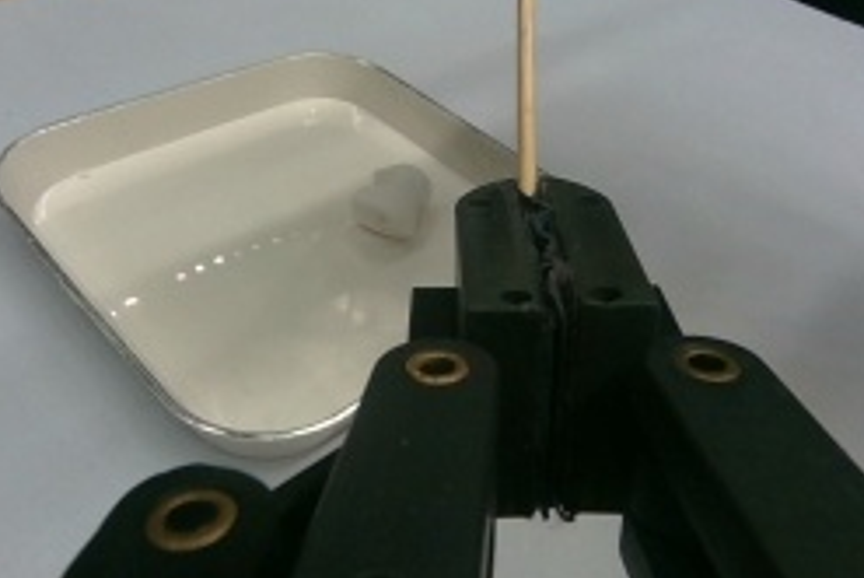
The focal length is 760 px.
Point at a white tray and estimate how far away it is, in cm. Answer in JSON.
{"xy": [180, 194], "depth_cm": 25.8}
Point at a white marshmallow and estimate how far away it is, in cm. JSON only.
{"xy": [390, 201], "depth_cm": 27.0}
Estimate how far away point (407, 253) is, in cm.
25.3
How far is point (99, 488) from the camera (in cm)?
17.6
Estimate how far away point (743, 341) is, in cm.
24.8
